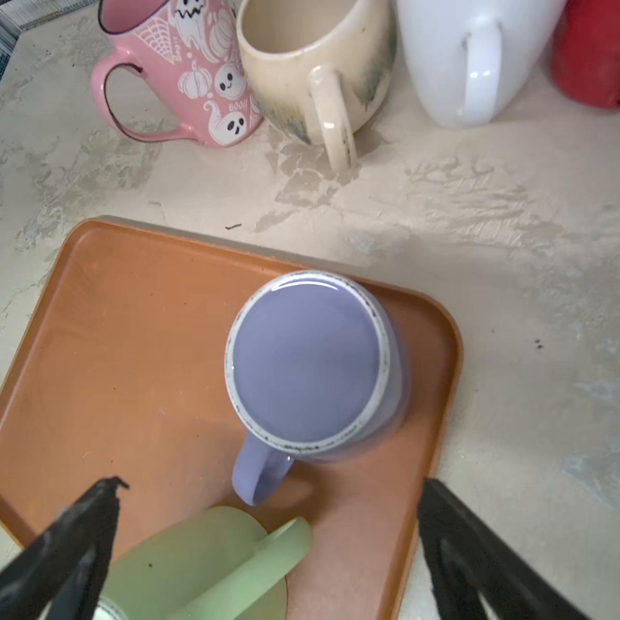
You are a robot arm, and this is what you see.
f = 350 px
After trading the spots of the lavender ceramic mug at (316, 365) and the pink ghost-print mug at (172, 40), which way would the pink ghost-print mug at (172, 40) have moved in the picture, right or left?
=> Right.
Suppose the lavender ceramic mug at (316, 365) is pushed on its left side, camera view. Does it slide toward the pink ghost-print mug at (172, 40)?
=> No.
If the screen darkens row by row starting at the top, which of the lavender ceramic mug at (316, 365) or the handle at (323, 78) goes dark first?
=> The handle.
